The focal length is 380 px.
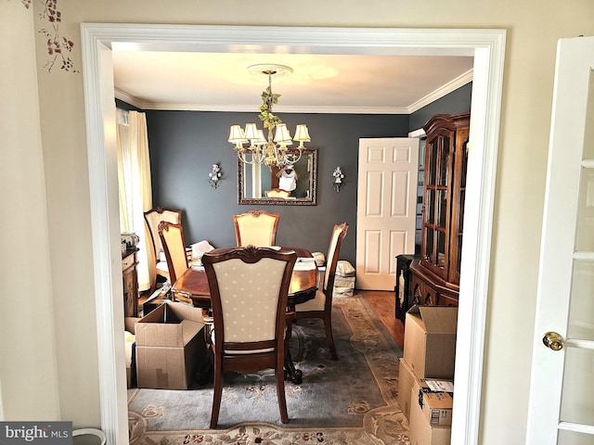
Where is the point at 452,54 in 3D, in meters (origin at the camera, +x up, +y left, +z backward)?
(0.68, -0.63, -1.53)

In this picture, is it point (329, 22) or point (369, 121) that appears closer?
point (329, 22)

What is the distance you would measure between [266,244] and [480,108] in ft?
9.79

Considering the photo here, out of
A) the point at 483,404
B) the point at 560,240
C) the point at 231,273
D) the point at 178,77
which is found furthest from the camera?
the point at 178,77

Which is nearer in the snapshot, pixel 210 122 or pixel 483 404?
pixel 483 404

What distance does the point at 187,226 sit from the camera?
5188 millimetres

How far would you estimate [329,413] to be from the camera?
2.41 metres

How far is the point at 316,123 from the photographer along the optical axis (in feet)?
16.7

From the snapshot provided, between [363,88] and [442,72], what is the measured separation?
0.87 meters

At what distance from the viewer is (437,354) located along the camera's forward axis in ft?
6.89

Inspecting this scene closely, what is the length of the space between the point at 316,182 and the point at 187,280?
2706 millimetres

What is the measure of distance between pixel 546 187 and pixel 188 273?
2520 millimetres

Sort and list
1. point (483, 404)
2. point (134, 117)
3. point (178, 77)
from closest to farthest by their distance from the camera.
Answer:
point (483, 404) < point (178, 77) < point (134, 117)

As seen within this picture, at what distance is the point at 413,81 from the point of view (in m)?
3.61

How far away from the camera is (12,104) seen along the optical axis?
1.37 m

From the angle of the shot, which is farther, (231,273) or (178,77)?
(178,77)

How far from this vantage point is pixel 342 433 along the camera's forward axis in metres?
2.23

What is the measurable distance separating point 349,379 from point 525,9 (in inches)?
96.7

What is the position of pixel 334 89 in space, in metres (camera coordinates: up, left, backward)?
(1.41, -0.40, -3.99)

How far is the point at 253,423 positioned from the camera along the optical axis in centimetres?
232

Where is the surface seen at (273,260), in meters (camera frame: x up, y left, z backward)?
(-0.22, 0.13, -2.13)

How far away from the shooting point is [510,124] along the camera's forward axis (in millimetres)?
1508

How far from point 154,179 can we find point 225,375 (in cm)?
317
